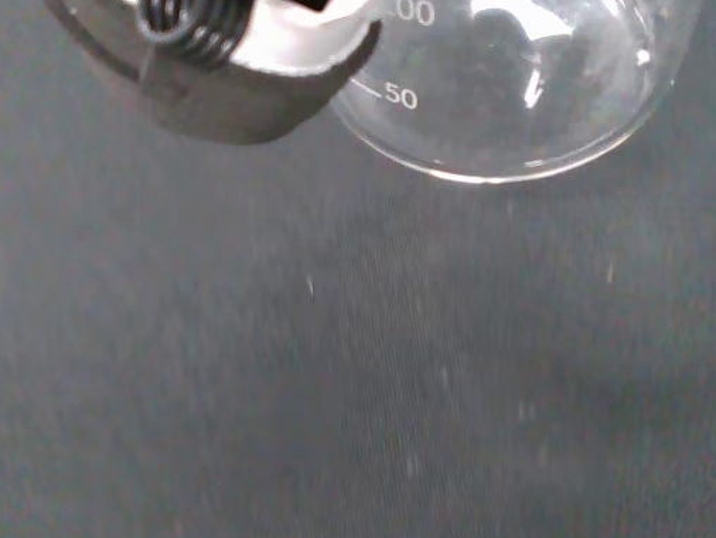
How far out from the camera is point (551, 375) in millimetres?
178

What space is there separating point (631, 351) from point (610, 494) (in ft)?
0.10

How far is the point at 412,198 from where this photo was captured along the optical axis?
0.687 ft

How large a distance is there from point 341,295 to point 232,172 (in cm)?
4.9

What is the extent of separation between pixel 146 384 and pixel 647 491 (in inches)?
4.10

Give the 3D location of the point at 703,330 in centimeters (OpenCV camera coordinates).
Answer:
(7.0, 1.3, 17.9)

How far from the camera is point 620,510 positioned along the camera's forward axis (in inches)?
6.36

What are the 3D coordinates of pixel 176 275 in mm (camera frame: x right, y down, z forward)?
(-43, 2, 204)

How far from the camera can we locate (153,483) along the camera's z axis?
0.17m

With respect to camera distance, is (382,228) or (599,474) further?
(382,228)

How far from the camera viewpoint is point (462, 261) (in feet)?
0.65

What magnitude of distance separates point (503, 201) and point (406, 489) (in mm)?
74

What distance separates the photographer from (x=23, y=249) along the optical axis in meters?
0.21

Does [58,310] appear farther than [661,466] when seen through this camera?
Yes

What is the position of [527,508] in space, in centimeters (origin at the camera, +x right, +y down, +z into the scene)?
(3.2, 4.5, 16.4)

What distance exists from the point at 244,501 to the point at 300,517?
1.2cm

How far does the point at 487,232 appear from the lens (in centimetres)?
20.1

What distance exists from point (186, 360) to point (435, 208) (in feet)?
0.22

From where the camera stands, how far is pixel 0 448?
0.606ft

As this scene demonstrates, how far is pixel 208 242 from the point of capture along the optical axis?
0.683ft
